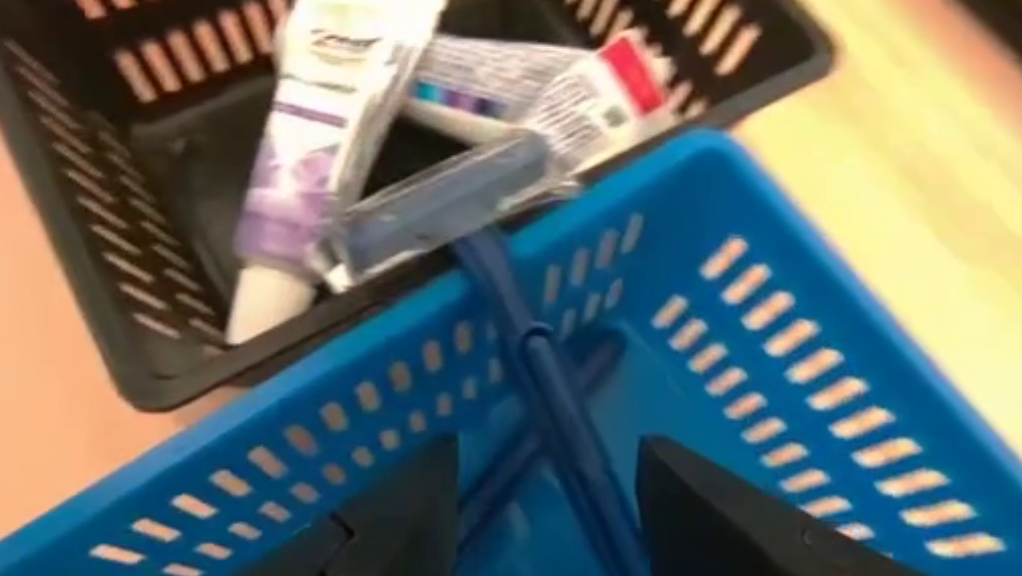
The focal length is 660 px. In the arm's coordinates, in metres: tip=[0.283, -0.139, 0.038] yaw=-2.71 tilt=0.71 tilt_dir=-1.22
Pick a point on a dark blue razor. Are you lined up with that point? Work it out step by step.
Dark blue razor: at (544, 391)
Where the gripper would land if it went straight down: (557, 463)
Offset right in the picture: about -0.002 m
Offset up in the picture: about 0.012 m
Picture right, in the arm's axes = (cos(yaw), sin(yaw)) = (cos(-2.71), sin(-2.71)) = (-0.908, -0.418)
Picture up, in the arm's axes = (-sin(yaw), cos(yaw)) = (0.418, -0.908)
Move = offset right * picture right + offset up * picture up = -0.002 * (-0.908, -0.418) + 0.012 * (0.418, -0.908) = (0.007, -0.010) m
Target = tip + move = (0.283, -0.139) + (0.007, -0.010) = (0.290, -0.149) m
Length of the move = sqrt(0.007^2 + (-0.010)^2) = 0.012 m
Lined up (within 0.02 m)? 0.012 < 0.02, so yes
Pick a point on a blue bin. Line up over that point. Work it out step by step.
Blue bin: at (831, 382)
Where the gripper would land if it went straight down: (557, 463)
Offset right in the picture: about 0.058 m
Offset up in the picture: about 0.018 m
Picture right, in the arm's axes = (cos(yaw), sin(yaw)) = (cos(-2.71), sin(-2.71)) = (-0.908, -0.418)
Picture up, in the arm's axes = (-sin(yaw), cos(yaw)) = (0.418, -0.908)
Move = offset right * picture right + offset up * picture up = 0.058 * (-0.908, -0.418) + 0.018 * (0.418, -0.908) = (-0.045, -0.041) m
Target = tip + move = (0.283, -0.139) + (-0.045, -0.041) = (0.238, -0.180) m
Length of the move = sqrt((-0.045)^2 + (-0.041)^2) = 0.061 m
Lined up before moving (within 0.02 m)? 0.061 >= 0.02, so no
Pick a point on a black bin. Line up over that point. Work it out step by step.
Black bin: at (104, 241)
Where the gripper would land if it went straight down: (557, 463)
Offset right in the picture: about -0.083 m
Offset up in the picture: about 0.039 m
Picture right, in the arm's axes = (cos(yaw), sin(yaw)) = (cos(-2.71), sin(-2.71)) = (-0.908, -0.418)
Picture up, in the arm's axes = (-sin(yaw), cos(yaw)) = (0.418, -0.908)
Move = offset right * picture right + offset up * picture up = -0.083 * (-0.908, -0.418) + 0.039 * (0.418, -0.908) = (0.092, -0.001) m
Target = tip + move = (0.283, -0.139) + (0.092, -0.001) = (0.375, -0.140) m
Length of the move = sqrt(0.092^2 + (-0.001)^2) = 0.092 m
Lined up before moving (within 0.02 m)? 0.092 >= 0.02, so no
